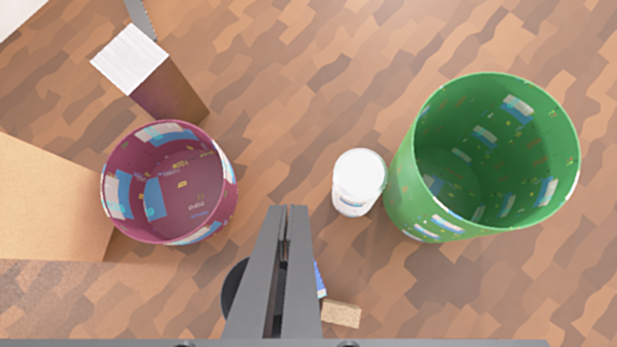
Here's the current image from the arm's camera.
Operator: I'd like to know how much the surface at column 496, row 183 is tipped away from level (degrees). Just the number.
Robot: 88
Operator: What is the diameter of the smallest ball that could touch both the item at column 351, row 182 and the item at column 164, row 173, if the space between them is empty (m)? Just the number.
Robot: 0.12
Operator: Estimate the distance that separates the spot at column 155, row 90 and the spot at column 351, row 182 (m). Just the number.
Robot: 0.23
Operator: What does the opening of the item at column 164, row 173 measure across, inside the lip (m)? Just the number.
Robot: 0.14
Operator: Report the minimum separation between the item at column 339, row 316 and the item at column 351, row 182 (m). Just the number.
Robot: 0.10
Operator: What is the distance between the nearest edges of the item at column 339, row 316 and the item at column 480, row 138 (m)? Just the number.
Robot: 0.11
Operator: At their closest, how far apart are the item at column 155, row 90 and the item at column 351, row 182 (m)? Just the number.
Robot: 0.20
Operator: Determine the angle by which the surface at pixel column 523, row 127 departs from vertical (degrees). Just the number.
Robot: 0
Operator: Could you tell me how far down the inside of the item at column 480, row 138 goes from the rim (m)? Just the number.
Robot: 0.20
